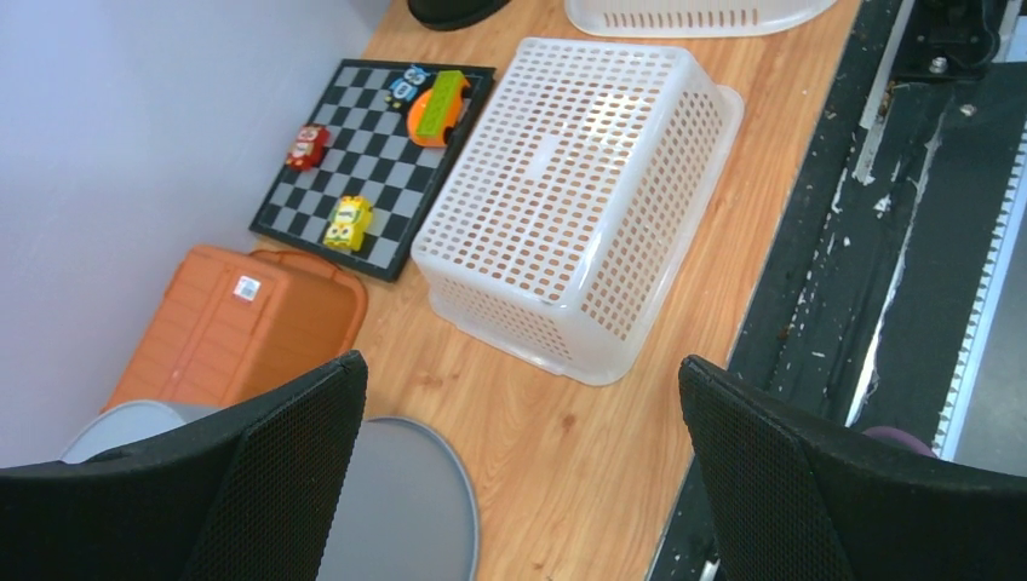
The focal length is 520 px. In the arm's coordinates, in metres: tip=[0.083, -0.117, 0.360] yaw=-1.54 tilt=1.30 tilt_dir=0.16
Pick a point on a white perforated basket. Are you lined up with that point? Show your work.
White perforated basket: at (561, 223)
Spot straight below the gripper: (700, 467)
Error right in the image ≈ -0.083 m
Error up in the image ≈ 0.200 m
Image right, in the arm's axes = (cos(yaw), sin(yaw)) = (cos(-1.54), sin(-1.54)) = (0.031, -1.000)
Image up, in the arm's axes = (-sin(yaw), cos(yaw)) = (1.000, 0.031)
Move = error right × image right + error up × image up = -0.083 × (0.031, -1.000) + 0.200 × (1.000, 0.031) = (0.197, 0.089) m
Goal = tip + move = (0.083, -0.117) + (0.197, 0.089) = (0.280, -0.028) m
Length of the move = √(0.197² + 0.089²) = 0.216 m
Lined up (within 0.02 m)? 0.216 ≥ 0.02, so no
